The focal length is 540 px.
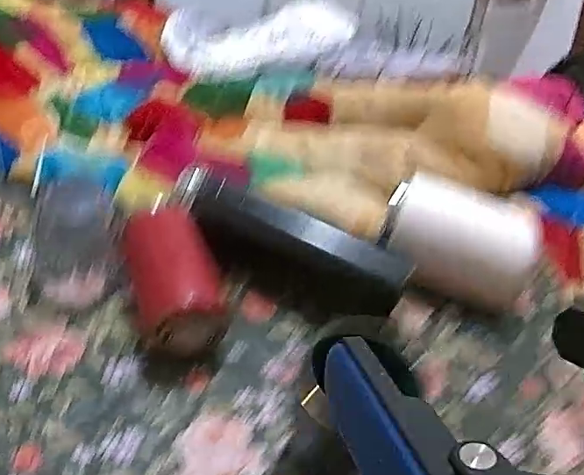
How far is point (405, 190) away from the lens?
0.455 meters

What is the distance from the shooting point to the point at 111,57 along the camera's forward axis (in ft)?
3.240

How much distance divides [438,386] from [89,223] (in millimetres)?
292

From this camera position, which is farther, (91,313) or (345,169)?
(345,169)

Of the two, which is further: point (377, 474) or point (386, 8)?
point (386, 8)

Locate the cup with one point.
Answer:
(309, 428)

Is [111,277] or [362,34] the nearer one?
[111,277]

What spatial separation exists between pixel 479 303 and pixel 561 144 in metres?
0.532

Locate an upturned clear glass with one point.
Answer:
(73,235)

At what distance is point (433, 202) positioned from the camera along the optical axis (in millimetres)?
447

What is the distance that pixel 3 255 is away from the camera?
1.365 feet

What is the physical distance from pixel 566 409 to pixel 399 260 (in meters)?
0.202

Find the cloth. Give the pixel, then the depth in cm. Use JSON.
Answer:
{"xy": [58, 428], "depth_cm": 30.7}

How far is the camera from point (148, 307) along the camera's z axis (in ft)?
1.137

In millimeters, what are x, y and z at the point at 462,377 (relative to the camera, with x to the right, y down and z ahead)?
(141, 111, 409)

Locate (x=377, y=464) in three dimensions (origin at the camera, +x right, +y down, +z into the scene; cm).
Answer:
(1.8, 4.2, 9.6)

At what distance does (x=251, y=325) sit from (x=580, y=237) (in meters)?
0.610

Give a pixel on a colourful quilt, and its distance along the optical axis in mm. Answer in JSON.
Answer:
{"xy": [146, 75], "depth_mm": 913}

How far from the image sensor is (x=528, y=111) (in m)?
0.839

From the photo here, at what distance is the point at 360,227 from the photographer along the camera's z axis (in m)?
0.679

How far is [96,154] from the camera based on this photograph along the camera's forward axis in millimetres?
718
